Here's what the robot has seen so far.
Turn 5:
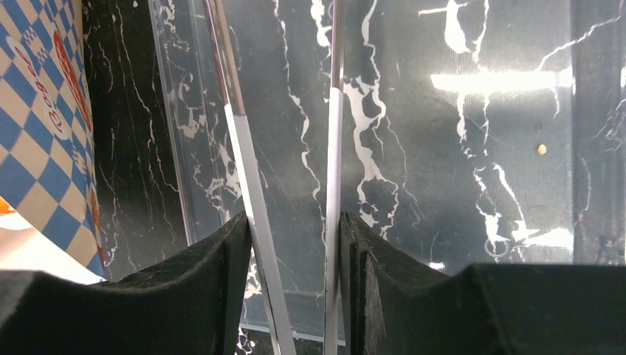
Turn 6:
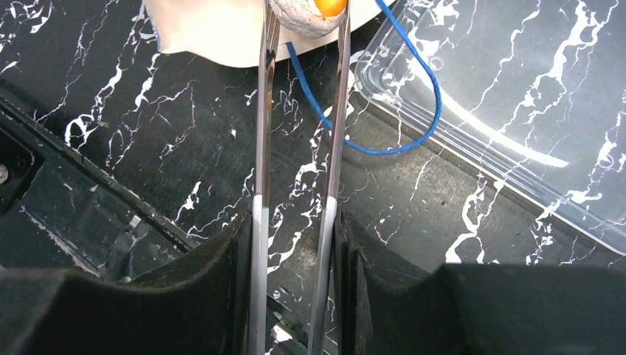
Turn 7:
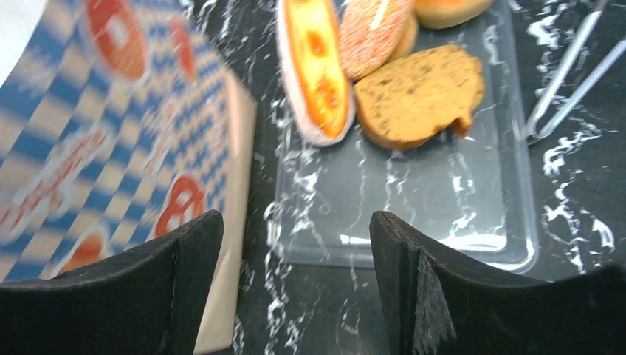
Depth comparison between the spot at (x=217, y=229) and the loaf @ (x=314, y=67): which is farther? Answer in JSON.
{"answer": "loaf @ (x=314, y=67)"}

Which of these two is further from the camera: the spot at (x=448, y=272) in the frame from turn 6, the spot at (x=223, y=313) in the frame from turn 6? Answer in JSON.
{"answer": "spot at (x=223, y=313) in the frame from turn 6"}

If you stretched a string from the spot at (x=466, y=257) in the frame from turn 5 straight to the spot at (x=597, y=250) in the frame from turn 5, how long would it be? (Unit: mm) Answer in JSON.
{"answer_mm": 55}

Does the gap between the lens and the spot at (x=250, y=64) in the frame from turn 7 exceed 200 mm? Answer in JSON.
{"answer": true}

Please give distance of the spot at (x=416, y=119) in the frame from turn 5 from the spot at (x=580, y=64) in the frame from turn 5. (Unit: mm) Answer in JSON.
{"answer_mm": 71}

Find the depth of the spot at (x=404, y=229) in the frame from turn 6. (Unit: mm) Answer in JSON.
{"answer_mm": 253}

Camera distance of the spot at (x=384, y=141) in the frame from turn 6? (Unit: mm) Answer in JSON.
{"answer_mm": 259}

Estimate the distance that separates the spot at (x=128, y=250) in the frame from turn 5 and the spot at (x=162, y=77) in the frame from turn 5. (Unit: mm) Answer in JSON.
{"answer_mm": 162}

